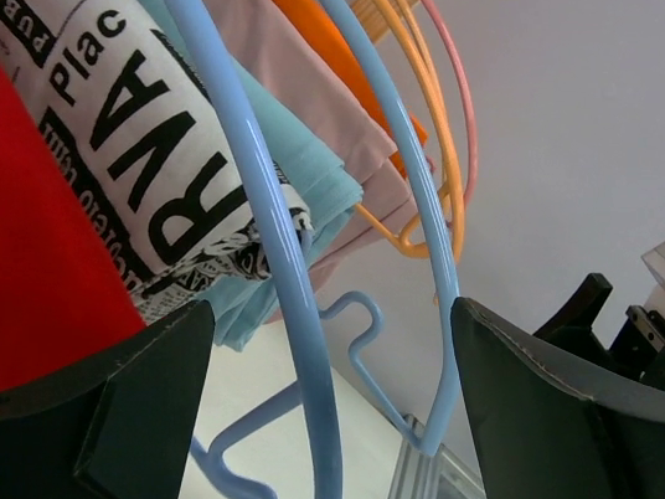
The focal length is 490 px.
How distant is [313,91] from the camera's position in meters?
0.380

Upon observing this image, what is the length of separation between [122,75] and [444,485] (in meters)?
0.834

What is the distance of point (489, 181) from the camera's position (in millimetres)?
635

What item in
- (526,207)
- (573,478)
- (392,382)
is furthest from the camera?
(392,382)

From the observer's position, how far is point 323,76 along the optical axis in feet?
1.253

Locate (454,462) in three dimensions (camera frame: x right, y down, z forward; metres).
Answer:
(0.223, 0.389, 0.885)

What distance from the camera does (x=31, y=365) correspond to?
16.9cm

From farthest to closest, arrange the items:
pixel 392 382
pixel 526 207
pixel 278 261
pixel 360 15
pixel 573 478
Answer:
pixel 392 382 → pixel 526 207 → pixel 360 15 → pixel 278 261 → pixel 573 478

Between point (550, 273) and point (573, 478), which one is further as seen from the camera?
point (550, 273)

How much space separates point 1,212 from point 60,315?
0.141 ft

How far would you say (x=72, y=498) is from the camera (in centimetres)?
7.1

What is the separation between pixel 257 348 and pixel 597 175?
1.691 feet

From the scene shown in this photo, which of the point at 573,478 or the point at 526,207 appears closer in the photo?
the point at 573,478

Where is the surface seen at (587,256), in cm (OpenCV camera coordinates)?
(33.8, 0.9, 64.3)

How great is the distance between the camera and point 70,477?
70mm

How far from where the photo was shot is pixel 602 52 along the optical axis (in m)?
0.538

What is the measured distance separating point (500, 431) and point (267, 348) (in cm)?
65.8

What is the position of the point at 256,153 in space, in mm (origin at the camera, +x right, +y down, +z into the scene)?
(-17, -22, 110)

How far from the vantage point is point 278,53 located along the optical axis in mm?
377

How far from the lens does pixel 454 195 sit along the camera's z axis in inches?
12.16

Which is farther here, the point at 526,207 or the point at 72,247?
the point at 526,207

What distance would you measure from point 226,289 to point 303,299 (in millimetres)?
269

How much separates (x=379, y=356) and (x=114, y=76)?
2.286ft
